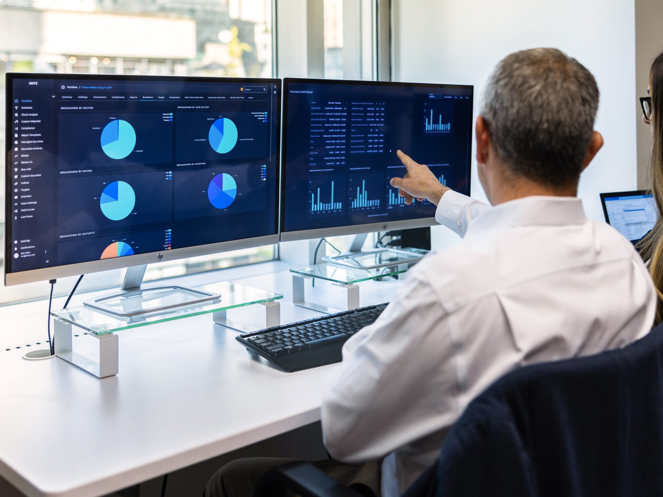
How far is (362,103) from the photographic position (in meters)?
2.01

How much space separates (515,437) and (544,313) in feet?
0.69

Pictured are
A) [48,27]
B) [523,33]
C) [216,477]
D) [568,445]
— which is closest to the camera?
[568,445]

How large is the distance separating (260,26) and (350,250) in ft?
2.95

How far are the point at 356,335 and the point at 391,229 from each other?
973mm

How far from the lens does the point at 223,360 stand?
1558 mm

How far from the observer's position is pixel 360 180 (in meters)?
2.06

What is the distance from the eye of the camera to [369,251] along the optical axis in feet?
7.37

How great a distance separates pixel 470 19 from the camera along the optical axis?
2.63 metres

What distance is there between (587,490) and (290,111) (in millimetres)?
1256

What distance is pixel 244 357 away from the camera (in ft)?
5.15

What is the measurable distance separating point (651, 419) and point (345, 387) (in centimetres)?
41

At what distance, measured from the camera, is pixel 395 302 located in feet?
3.26

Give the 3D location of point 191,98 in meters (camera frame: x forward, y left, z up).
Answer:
(1.69, 0.33, 0.35)

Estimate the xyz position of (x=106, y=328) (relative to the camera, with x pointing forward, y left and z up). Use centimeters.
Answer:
(147, 45, -16)

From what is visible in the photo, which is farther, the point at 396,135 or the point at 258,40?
the point at 258,40

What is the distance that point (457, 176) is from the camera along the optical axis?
2.24m

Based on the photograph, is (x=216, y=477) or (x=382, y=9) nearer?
(x=216, y=477)

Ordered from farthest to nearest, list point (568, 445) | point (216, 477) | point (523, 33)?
point (523, 33), point (216, 477), point (568, 445)

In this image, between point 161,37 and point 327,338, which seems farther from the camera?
point 161,37

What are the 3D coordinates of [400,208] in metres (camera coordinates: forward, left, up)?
(2.17, -0.21, 0.12)

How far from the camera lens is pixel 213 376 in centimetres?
146

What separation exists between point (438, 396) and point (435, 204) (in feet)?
4.16
